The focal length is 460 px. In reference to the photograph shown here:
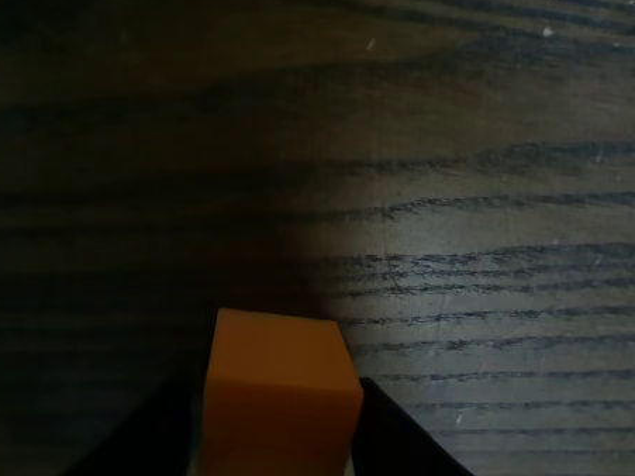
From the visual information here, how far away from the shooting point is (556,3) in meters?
0.086

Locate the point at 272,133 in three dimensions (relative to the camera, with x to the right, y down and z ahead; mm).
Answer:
(-9, -20, 85)

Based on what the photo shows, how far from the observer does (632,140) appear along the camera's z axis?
9.5 centimetres

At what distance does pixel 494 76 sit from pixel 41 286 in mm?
96

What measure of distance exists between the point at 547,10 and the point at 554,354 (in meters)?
0.070

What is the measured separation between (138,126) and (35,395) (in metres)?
0.062

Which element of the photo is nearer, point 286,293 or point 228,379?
point 228,379

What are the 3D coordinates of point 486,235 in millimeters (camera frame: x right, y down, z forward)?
(34, 0, 97)

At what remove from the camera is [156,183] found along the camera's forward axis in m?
0.084

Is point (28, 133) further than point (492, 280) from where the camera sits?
No

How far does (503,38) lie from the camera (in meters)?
0.086

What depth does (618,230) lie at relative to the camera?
0.100m

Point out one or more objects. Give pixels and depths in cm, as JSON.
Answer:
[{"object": "dark wood-grain table", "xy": [500, 235], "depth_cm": 9.7}, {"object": "small orange cube", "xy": [275, 379], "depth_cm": 7.4}]

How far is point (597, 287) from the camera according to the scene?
4.07 inches

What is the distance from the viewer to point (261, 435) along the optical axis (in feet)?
0.244

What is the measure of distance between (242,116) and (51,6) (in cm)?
3.8

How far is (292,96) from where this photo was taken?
0.083 metres

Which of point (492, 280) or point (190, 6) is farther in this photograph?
point (492, 280)
